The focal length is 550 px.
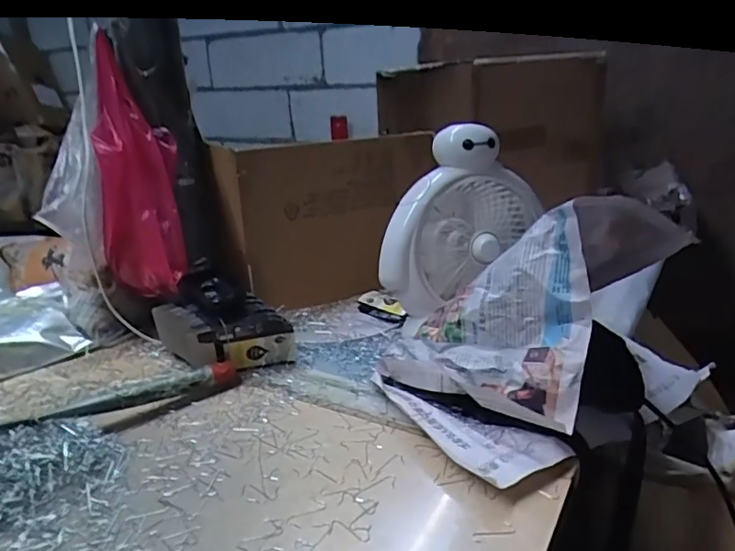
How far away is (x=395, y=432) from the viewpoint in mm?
569

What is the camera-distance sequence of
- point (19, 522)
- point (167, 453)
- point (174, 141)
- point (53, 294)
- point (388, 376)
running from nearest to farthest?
point (19, 522) → point (167, 453) → point (388, 376) → point (174, 141) → point (53, 294)

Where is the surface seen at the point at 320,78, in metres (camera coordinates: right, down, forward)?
(-0.163, -0.679, 1.906)

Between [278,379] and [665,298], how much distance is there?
125.7 cm

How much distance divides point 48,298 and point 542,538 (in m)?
0.724

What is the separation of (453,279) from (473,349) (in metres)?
0.212

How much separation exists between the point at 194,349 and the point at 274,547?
0.291 m

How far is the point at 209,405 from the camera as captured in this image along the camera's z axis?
630mm

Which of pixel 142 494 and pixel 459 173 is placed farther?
pixel 459 173

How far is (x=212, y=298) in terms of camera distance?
72.8 cm

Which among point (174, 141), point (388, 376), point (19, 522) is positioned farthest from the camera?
point (174, 141)

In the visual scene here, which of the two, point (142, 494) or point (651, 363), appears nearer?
point (142, 494)

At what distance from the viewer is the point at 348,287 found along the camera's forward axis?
1095mm

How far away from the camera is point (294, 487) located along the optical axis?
49.6cm

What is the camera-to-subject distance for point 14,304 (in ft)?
2.523

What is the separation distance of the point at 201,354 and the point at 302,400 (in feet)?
0.450

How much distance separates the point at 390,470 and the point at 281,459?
107mm

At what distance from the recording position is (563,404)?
50.2 centimetres

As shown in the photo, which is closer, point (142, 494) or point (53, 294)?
point (142, 494)

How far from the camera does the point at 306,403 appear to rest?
623mm

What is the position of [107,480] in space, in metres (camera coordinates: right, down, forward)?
(-0.241, 0.190, 0.511)

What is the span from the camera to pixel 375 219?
3.110 ft

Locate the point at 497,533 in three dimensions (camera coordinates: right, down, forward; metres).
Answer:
(0.103, 0.204, 0.437)
